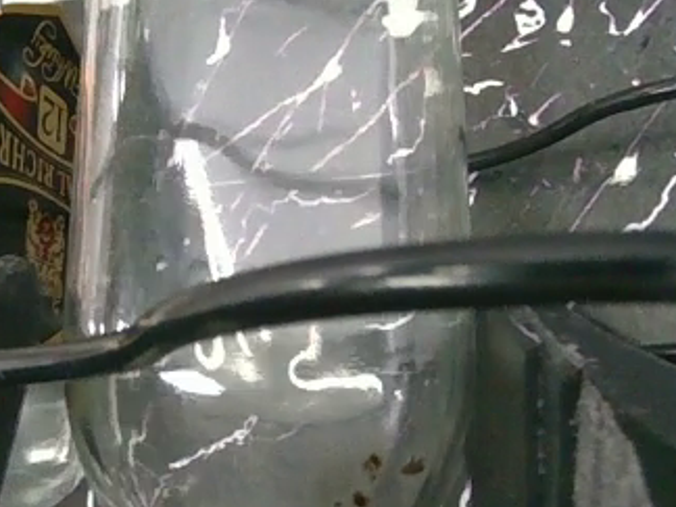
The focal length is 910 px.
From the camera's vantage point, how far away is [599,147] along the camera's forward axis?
163mm

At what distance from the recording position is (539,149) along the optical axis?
167mm

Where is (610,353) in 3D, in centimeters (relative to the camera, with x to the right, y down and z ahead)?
(3.0, 1.1, 10.4)

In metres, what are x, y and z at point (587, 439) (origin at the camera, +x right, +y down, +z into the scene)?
(0.026, 0.019, 0.099)

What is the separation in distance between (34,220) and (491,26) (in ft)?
0.313

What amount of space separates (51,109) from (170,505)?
3.68 inches

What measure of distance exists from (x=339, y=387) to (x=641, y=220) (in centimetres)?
7.4

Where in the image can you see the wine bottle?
[282, 78]

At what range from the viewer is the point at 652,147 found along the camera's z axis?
0.158m

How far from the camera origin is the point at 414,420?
0.368 feet

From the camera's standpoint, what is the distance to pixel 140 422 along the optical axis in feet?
0.363

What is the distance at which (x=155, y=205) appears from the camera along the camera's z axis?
116mm

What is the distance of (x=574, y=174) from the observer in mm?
164

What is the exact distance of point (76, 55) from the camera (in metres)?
0.189
